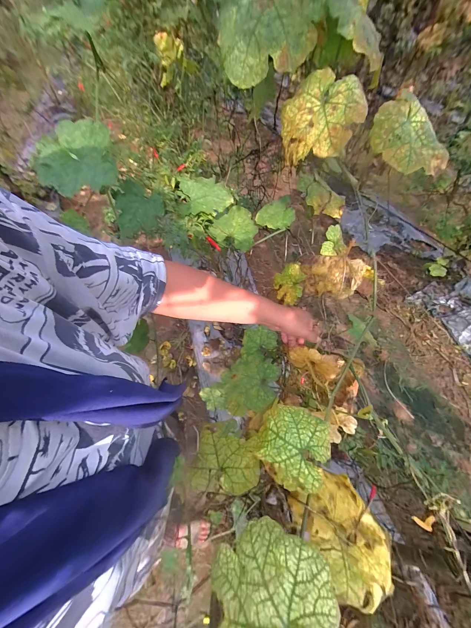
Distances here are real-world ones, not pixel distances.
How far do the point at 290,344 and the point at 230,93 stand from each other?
2.506 feet

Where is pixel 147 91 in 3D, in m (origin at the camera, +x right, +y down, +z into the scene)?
(-0.438, -1.101, 1.231)

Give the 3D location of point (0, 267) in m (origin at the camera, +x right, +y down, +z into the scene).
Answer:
(-0.173, -0.034, 0.182)

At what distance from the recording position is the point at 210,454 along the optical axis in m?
0.431

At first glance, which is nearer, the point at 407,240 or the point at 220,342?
the point at 220,342

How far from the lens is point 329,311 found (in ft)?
5.597

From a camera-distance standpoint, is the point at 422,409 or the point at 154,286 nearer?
the point at 154,286

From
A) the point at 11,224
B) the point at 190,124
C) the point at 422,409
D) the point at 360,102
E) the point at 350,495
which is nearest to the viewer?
the point at 11,224

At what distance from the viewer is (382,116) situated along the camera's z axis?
28.9 cm

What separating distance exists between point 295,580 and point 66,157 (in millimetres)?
553

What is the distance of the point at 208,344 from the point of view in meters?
1.340

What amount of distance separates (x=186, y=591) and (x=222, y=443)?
0.917m

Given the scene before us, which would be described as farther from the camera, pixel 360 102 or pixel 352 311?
pixel 352 311

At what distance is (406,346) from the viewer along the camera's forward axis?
5.040 ft

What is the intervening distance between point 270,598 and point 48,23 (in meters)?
1.029

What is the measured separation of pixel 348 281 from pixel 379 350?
1436mm

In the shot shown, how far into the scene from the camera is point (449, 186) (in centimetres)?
165.2

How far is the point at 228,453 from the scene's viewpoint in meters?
0.424

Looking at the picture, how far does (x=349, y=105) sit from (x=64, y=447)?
1.471ft

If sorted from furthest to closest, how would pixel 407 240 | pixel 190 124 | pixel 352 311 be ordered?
pixel 407 240 → pixel 352 311 → pixel 190 124

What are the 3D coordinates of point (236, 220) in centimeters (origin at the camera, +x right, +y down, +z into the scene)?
(0.1, -22.1, 58.9)

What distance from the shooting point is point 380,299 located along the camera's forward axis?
1.737 m

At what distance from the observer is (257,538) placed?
229mm
